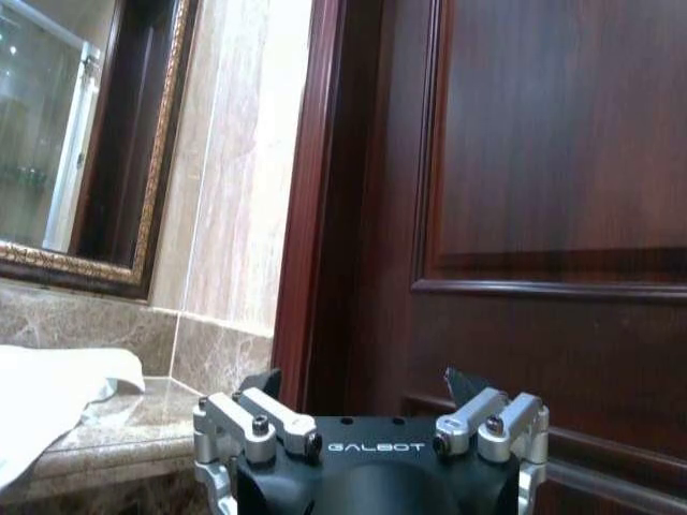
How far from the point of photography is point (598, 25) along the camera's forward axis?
449 millimetres

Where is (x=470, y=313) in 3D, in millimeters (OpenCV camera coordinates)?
(173, 53, 490)

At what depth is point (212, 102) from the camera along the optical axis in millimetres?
906

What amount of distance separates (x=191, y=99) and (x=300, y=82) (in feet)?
1.088

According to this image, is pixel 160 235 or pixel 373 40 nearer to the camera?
pixel 373 40

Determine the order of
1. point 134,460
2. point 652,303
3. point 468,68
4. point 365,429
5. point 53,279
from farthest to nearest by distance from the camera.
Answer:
point 53,279, point 468,68, point 134,460, point 652,303, point 365,429

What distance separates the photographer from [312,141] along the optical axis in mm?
594

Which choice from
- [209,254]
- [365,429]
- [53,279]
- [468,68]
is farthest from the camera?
[209,254]

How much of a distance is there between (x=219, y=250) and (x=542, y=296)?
62.5cm

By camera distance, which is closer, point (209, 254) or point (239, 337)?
point (239, 337)

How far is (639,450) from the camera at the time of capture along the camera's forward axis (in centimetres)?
35.5

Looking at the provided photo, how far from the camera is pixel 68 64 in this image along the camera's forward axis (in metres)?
1.977

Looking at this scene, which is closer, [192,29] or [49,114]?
[192,29]

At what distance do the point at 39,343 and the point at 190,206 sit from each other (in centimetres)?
36.1

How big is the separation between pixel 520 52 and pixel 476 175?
0.148 m

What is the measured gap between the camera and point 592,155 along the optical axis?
42.9 centimetres

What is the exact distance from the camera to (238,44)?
88.6 centimetres

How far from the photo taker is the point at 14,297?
60.5 centimetres

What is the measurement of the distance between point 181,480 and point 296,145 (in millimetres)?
425

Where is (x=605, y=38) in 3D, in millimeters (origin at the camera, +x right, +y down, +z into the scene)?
(328, -215, 441)

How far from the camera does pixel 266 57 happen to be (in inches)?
31.24

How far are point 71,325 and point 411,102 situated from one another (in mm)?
711

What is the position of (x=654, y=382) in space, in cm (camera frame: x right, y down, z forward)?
(31.5, 9.2, 35.7)
